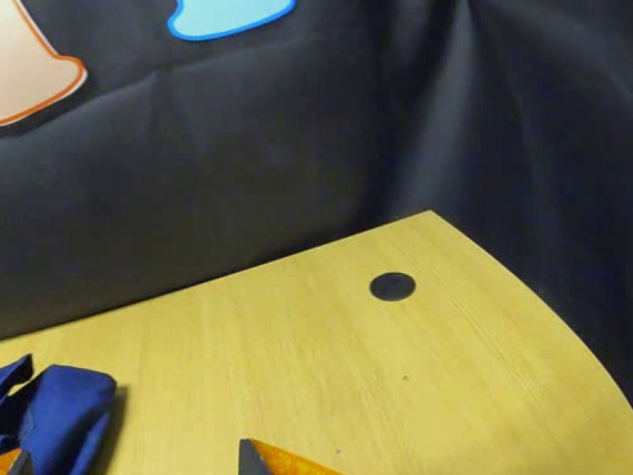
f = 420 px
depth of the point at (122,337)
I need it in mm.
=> It's roughly 529 millimetres from the lens.
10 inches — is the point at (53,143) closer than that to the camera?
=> nope
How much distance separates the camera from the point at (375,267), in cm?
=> Looks like 59.5 centimetres.
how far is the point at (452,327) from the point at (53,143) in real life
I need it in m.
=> That's roughly 0.553 metres.
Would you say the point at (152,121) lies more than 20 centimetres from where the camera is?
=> yep
